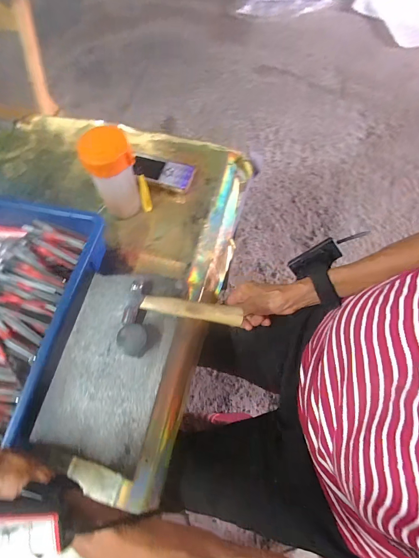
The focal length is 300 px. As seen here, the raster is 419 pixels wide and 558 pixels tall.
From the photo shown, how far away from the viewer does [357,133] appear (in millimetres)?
1380

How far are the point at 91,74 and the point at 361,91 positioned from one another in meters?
1.245

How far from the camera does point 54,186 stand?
55.9 centimetres

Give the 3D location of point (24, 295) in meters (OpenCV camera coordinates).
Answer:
(-0.259, 0.027, 0.392)

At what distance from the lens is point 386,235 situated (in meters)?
1.150

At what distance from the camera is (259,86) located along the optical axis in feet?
4.975

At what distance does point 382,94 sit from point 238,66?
645mm

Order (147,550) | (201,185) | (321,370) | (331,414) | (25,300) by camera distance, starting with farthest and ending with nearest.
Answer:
(201,185) → (25,300) → (321,370) → (331,414) → (147,550)

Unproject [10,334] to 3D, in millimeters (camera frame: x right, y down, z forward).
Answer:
(-266, 76, 368)

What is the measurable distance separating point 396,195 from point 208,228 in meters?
0.995

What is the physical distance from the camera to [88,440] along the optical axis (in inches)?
12.53

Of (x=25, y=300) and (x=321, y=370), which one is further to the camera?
(x=25, y=300)

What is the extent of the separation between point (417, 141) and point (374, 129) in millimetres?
166

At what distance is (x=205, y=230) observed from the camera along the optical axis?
1.724 feet

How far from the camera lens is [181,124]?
1.459 meters

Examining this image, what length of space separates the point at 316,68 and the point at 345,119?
31.9cm

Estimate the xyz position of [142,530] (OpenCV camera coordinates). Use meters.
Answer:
(-0.055, 0.204, 0.220)

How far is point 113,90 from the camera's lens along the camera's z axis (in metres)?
1.585

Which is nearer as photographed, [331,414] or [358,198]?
[331,414]

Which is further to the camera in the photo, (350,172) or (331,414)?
(350,172)

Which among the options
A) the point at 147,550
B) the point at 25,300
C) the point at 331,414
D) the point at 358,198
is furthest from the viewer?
the point at 358,198

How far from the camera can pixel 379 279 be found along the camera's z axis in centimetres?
40.5

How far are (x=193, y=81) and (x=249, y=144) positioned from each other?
0.494 metres
